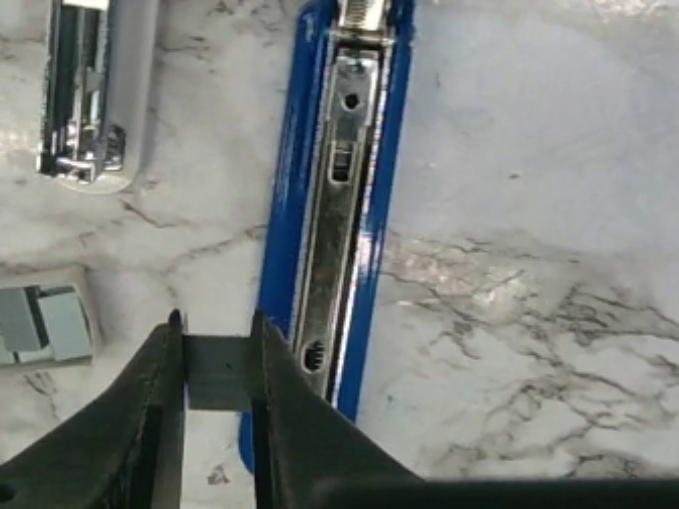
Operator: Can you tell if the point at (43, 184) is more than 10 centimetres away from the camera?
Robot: Yes
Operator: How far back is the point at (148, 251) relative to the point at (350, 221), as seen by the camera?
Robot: 3.1 centimetres
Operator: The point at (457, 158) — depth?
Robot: 23.2 centimetres
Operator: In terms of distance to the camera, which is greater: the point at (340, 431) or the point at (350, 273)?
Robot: The point at (350, 273)
